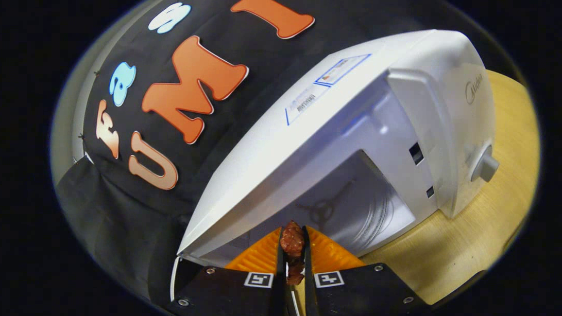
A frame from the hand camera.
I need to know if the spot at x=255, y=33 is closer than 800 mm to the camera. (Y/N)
Y.

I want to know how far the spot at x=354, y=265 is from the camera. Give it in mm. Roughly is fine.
69 mm.

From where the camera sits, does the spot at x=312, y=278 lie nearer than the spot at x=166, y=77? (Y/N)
Y.

